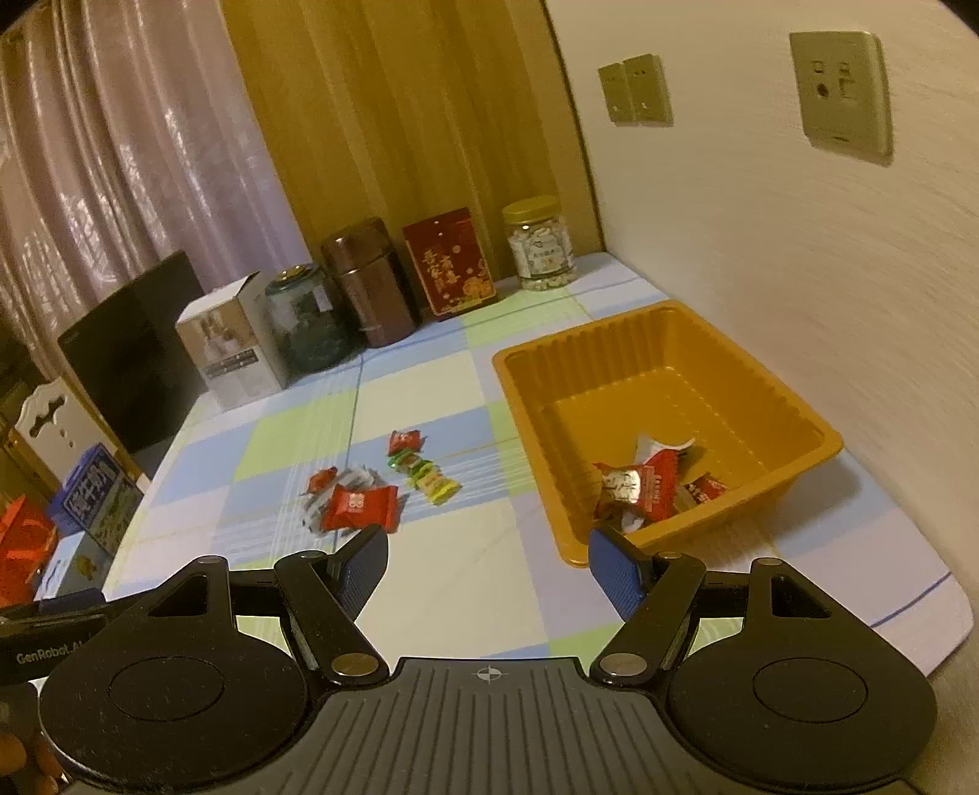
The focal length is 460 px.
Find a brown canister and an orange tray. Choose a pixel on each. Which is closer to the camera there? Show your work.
Brown canister: pixel (361, 258), depth ≈ 64.1 cm
Orange tray: pixel (658, 371), depth ≈ 46.7 cm
Depths: 46.7 < 64.1
Answer: orange tray
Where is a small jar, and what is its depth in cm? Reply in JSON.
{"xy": [538, 235], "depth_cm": 65.6}
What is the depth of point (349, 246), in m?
0.628
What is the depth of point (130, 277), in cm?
129.8
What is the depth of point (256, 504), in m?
0.487
